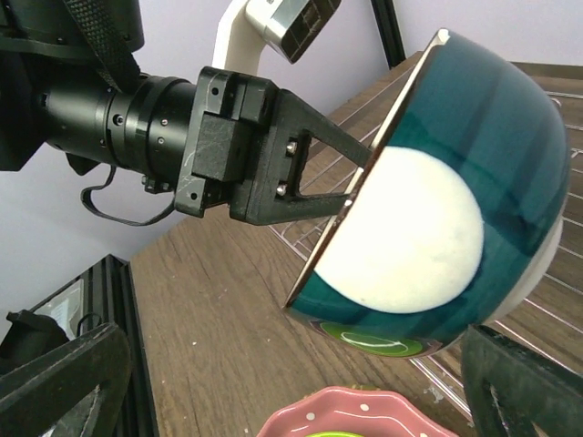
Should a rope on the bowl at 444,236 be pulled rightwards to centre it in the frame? no
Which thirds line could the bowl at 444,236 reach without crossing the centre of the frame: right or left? right
